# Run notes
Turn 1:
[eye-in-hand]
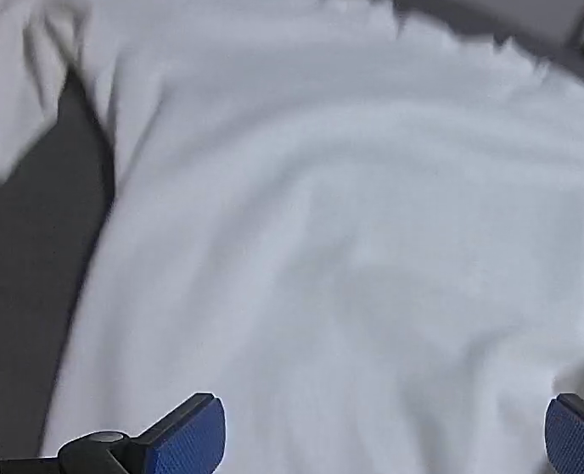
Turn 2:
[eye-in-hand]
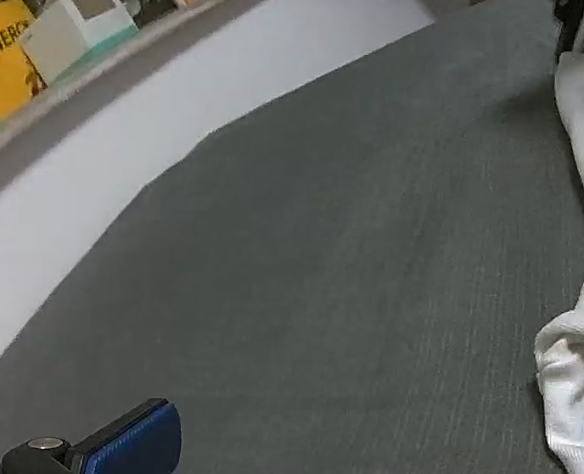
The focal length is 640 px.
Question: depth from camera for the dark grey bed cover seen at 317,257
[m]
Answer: 0.30 metres

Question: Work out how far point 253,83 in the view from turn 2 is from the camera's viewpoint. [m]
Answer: 0.95 metres

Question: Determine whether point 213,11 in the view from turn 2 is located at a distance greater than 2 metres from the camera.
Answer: no

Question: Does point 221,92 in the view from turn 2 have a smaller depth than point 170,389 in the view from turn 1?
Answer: no

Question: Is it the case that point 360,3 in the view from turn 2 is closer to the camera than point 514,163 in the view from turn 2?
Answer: no

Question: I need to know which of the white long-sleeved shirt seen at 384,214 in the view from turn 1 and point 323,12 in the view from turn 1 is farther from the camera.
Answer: point 323,12 in the view from turn 1

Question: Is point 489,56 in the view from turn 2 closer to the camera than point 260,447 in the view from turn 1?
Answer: no

